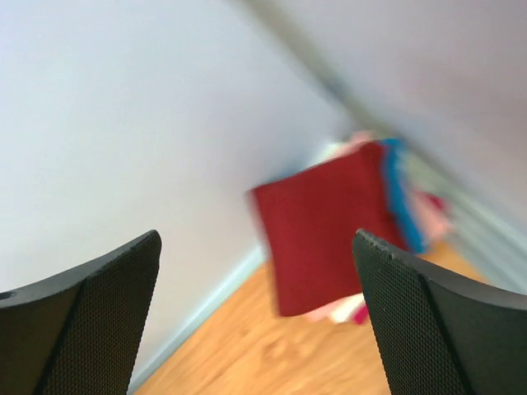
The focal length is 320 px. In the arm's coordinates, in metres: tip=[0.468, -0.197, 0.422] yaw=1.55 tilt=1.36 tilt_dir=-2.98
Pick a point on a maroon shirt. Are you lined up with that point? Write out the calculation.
Maroon shirt: at (324, 230)
Going straight down, the gripper lands at: (452, 306)
Error right in the image ≈ -0.130 m
Error up in the image ≈ 0.111 m
Image right, in the arm's axes = (cos(yaw), sin(yaw)) = (cos(1.55), sin(1.55)) = (0.021, 1.000)
Image up, in the arm's axes = (-sin(yaw), cos(yaw)) = (-1.000, 0.021)
Move = error right * image right + error up * image up = -0.130 * (0.021, 1.000) + 0.111 * (-1.000, 0.021) = (-0.114, -0.128) m
Goal = tip + move = (0.468, -0.197) + (-0.114, -0.128) = (0.354, -0.325) m
Length of the move = sqrt((-0.114)^2 + (-0.128)^2) = 0.171 m
Lined up (within 0.02 m)? 0.171 >= 0.02, so no
